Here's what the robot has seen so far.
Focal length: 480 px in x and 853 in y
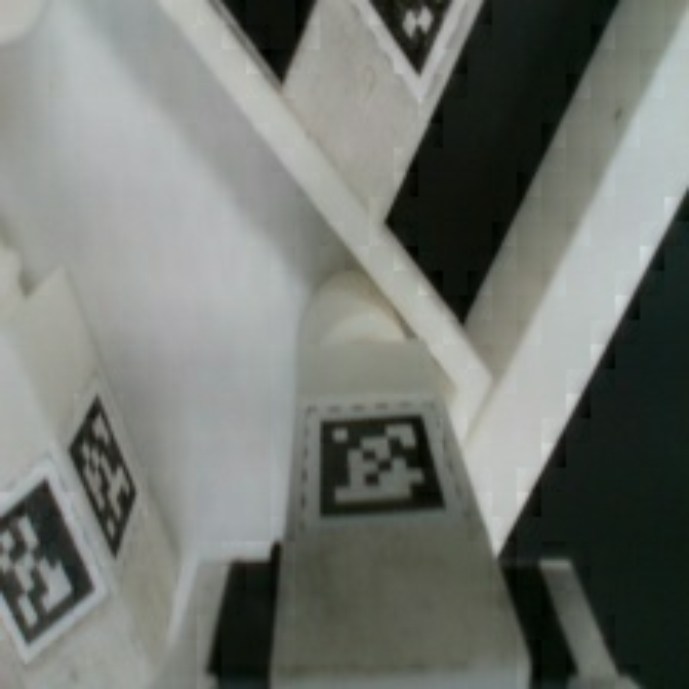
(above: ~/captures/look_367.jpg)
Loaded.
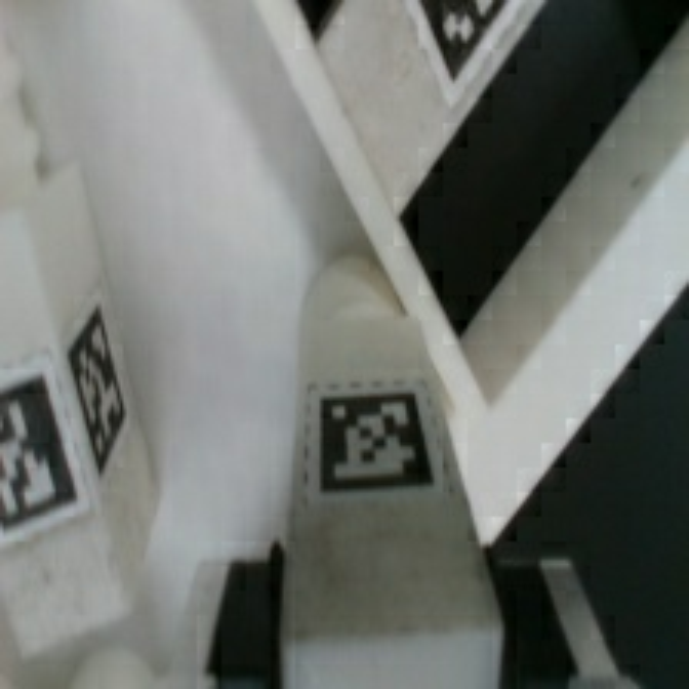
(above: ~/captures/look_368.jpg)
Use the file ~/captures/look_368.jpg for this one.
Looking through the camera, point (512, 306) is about 5.8 inches away.
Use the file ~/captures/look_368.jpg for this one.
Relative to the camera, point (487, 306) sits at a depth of 6.1 inches.
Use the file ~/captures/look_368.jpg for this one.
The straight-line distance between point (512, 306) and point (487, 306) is 0.4 inches.
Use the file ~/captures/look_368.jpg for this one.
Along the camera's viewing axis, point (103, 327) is 5.4 inches out.
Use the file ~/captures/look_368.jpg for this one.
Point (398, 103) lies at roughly 4.5 inches from the camera.
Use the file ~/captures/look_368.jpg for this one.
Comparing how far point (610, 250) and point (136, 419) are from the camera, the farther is point (136, 419).
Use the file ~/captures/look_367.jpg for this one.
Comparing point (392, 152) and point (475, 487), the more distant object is point (475, 487).
